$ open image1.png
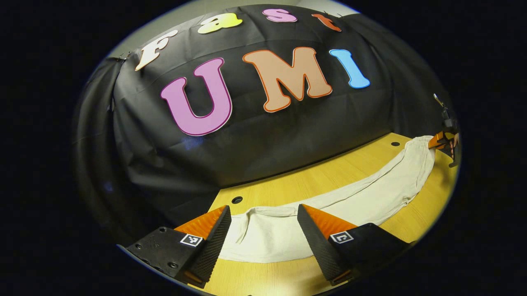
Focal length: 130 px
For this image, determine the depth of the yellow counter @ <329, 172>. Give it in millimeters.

In this image, the depth of the yellow counter @ <329, 172> is roughly 490 mm.

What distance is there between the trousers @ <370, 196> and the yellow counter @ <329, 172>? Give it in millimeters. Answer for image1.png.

The distance separating the trousers @ <370, 196> and the yellow counter @ <329, 172> is roughly 235 mm.

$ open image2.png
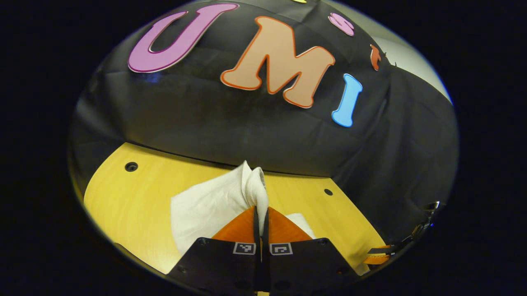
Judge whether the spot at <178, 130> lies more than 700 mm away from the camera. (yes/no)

No.

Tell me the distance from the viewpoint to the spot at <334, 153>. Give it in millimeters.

The distance between the lens and the spot at <334, 153> is 598 mm.

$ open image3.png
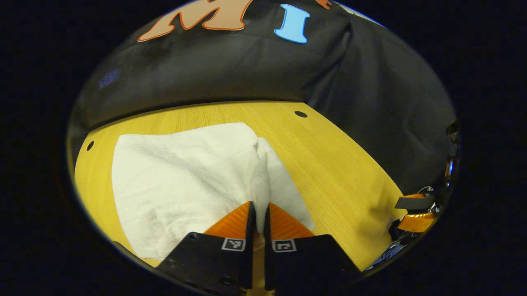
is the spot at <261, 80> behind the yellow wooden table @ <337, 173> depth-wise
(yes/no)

Yes.

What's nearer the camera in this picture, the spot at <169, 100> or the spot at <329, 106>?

Between the spot at <169, 100> and the spot at <329, 106>, the one more in the foreground is the spot at <169, 100>.

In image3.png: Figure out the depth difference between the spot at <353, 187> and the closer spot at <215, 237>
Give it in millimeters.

With the spot at <215, 237> set to zero depth, the spot at <353, 187> sits at 187 mm.

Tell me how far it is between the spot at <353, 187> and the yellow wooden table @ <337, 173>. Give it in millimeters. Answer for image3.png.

A straight line from the spot at <353, 187> to the yellow wooden table @ <337, 173> would be 61 mm long.

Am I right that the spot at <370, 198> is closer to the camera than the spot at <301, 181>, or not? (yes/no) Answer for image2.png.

No.

